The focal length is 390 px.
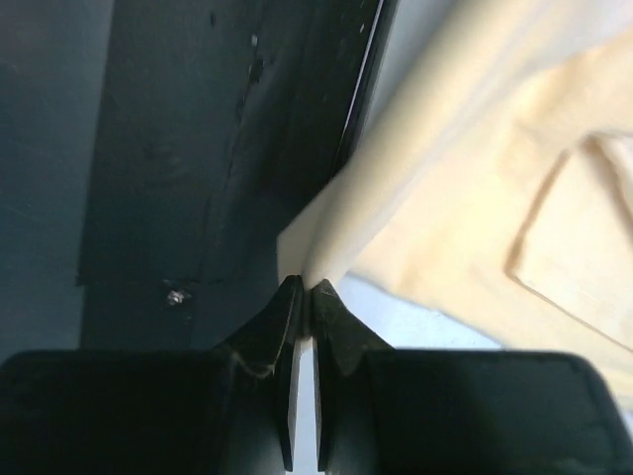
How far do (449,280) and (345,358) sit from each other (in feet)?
0.705

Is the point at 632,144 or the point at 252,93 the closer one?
the point at 252,93

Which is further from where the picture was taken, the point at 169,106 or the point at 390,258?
the point at 390,258

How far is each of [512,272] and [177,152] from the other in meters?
0.237

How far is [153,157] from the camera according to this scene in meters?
0.214

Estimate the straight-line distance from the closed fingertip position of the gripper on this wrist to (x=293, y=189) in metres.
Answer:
0.096

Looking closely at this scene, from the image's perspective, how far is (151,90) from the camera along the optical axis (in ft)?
0.672

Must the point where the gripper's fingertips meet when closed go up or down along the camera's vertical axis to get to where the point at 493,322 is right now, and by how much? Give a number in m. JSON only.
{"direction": "down", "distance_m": 0.045}

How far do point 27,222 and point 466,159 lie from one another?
25.6cm

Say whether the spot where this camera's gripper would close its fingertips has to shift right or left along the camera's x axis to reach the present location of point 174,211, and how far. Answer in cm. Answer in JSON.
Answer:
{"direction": "left", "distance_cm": 7.8}

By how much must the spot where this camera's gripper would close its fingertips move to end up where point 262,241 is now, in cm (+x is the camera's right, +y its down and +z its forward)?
(-2.9, -1.5, 8.9)

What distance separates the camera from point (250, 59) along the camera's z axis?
8.24 inches

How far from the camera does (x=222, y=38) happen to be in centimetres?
20.4

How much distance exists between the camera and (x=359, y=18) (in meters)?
0.214

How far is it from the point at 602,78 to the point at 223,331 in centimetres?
28.2

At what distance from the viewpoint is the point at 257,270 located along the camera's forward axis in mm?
243

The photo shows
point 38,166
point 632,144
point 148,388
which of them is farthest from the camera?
point 632,144

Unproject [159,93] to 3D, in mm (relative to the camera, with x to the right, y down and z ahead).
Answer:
(-82, -76, 206)

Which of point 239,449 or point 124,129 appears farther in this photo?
point 124,129

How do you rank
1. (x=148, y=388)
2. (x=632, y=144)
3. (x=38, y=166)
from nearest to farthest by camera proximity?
(x=148, y=388)
(x=38, y=166)
(x=632, y=144)

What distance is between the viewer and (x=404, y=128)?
15.6 cm

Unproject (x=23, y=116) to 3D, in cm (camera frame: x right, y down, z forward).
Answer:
(-15.1, -6.2, 19.9)

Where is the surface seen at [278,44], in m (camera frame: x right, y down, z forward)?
(-0.019, -0.104, 0.210)

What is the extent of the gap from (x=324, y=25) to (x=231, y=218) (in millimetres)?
120

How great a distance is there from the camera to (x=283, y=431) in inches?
2.56

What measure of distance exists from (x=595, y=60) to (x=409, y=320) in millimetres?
197

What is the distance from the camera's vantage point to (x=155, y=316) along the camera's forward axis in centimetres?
23.9
